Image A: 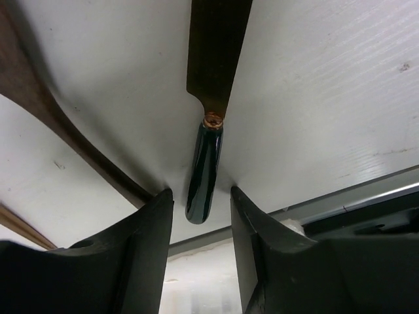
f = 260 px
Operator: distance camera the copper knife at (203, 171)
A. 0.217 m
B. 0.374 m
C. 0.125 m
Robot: C
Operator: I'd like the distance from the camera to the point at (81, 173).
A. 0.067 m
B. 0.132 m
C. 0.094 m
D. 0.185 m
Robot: B
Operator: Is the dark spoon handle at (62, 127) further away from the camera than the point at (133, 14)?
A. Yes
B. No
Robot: A
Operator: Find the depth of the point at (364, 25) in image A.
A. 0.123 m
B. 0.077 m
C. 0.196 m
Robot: B
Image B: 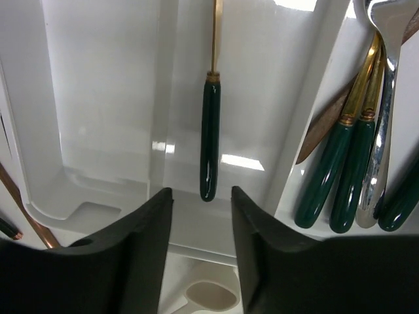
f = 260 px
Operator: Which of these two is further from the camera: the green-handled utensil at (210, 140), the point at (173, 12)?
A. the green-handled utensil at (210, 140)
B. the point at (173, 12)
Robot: A
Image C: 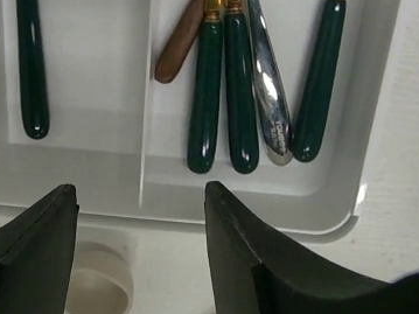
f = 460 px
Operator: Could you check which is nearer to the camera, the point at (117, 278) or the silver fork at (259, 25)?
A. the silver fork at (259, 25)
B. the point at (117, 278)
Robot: A
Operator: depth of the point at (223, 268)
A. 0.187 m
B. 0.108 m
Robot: B
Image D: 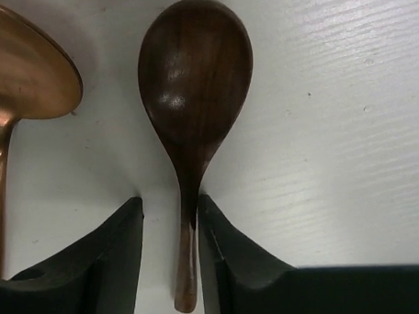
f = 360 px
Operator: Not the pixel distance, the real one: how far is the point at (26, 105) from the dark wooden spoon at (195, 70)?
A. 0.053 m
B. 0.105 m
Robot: A
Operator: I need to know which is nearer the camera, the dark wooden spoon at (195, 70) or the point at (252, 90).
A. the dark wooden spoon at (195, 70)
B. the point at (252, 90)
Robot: A
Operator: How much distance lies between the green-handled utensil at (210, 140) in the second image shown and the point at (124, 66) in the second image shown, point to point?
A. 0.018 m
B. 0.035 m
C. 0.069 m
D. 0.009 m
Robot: C
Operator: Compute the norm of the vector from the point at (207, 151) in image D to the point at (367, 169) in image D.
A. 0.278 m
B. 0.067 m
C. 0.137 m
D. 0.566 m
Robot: B
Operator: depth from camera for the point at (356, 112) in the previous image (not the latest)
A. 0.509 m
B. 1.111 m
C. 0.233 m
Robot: C
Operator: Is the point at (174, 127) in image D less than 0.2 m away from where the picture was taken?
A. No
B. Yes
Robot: B
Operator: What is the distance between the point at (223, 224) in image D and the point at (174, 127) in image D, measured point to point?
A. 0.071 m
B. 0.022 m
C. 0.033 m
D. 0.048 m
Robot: C
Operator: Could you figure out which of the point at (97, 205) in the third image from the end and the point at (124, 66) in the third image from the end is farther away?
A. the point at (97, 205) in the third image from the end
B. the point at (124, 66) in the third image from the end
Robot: A
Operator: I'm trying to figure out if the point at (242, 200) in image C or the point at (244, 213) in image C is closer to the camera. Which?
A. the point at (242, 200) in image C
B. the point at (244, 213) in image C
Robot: B
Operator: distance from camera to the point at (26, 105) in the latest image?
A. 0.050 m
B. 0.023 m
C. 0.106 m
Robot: C
